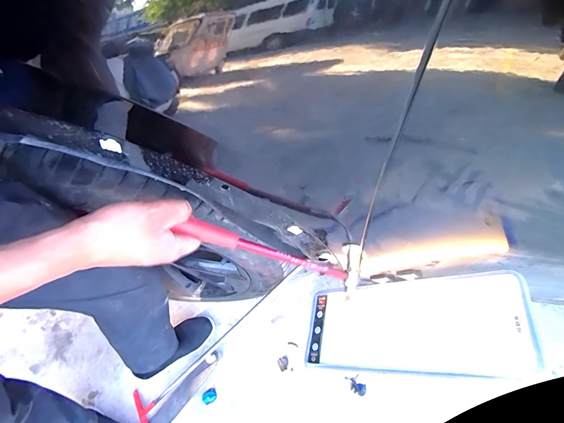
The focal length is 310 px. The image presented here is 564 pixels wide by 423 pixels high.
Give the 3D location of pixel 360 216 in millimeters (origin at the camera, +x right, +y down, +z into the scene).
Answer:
(100, 6, 391)

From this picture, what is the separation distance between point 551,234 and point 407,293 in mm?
272

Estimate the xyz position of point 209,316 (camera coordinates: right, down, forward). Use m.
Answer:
(-0.236, 0.340, 1.001)

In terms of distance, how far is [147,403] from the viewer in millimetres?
898

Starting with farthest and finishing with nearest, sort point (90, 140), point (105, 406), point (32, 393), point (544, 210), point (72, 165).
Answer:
point (105, 406), point (32, 393), point (72, 165), point (544, 210), point (90, 140)

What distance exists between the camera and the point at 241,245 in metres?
0.376

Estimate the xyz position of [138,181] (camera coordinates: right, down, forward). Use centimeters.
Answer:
(-21.2, -4.5, 45.8)

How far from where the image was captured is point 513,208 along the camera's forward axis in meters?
0.368

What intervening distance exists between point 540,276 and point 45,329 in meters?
1.324

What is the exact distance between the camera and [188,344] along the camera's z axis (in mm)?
914

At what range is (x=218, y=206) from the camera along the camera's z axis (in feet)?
1.434

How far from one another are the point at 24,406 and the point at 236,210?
1.822 feet

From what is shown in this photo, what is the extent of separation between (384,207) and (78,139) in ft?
1.158

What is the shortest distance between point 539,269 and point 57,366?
124.5 centimetres

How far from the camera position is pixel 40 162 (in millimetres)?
441

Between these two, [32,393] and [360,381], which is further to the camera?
[360,381]

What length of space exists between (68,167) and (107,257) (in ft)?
0.744

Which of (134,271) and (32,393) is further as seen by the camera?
(32,393)

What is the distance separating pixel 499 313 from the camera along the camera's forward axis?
1.650 ft

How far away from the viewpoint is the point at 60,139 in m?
0.330

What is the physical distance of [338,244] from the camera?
0.472m

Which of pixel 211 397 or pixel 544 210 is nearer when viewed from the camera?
pixel 544 210

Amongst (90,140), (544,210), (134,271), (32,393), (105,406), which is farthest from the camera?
(105,406)
